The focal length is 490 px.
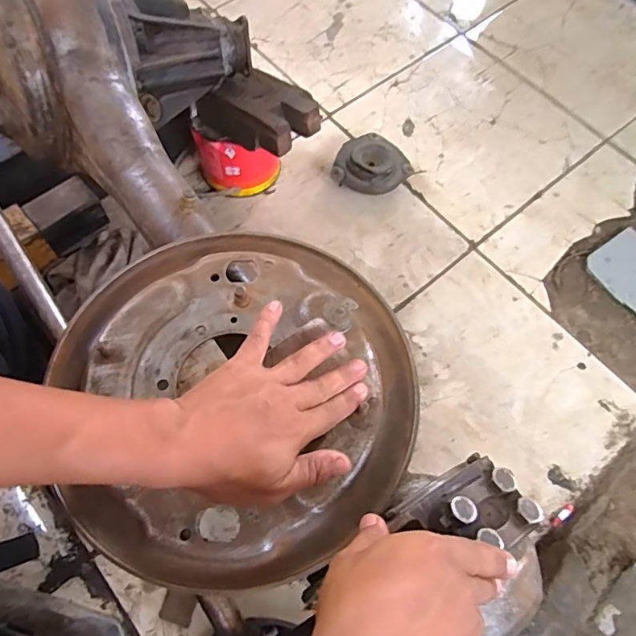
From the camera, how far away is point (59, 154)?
0.616 metres

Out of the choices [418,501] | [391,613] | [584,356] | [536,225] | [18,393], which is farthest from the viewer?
[536,225]

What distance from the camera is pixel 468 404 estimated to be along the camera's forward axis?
31.06 inches

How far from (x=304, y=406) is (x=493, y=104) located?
933 mm

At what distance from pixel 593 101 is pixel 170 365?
3.531ft

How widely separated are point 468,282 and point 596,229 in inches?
10.82

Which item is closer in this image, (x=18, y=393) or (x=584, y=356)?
(x=18, y=393)

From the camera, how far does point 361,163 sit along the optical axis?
91.7 centimetres

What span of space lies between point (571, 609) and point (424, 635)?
0.573 meters

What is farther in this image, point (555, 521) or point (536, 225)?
point (536, 225)

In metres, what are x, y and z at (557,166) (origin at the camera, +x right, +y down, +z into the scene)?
(0.467, -0.295, 1.000)

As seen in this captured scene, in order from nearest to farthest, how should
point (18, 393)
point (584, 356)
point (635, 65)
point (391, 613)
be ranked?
point (391, 613)
point (18, 393)
point (584, 356)
point (635, 65)

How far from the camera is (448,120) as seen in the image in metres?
1.035

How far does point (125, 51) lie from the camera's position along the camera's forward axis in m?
0.560

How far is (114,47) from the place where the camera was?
1.802 ft

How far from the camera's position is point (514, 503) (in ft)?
1.143

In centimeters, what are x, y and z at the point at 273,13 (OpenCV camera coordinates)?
(-10.3, -68.4, 113.6)

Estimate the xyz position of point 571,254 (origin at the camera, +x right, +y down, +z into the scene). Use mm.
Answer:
(457, -112, 917)

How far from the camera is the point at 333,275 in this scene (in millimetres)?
472

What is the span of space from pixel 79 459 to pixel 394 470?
0.232 metres

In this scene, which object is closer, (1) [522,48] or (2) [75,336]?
(2) [75,336]

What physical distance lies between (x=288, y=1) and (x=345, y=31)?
0.158 m

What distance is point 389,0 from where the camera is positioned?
117.1 centimetres
